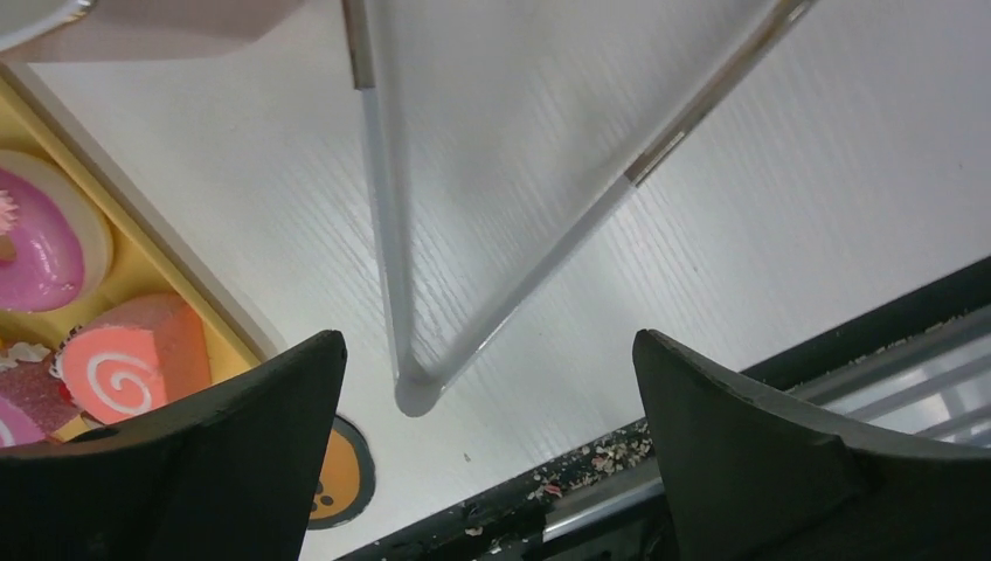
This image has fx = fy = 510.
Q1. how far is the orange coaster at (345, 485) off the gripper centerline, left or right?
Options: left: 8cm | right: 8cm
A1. left: 8cm

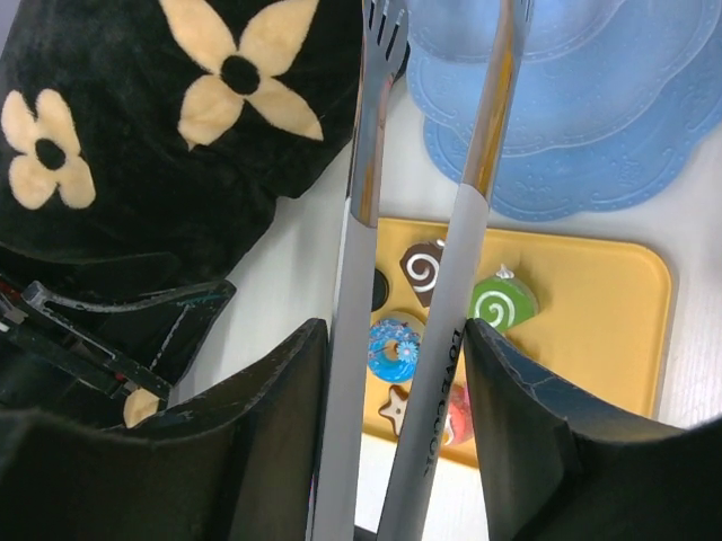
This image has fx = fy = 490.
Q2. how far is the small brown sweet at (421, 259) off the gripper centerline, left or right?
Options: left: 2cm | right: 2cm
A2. right: 2cm

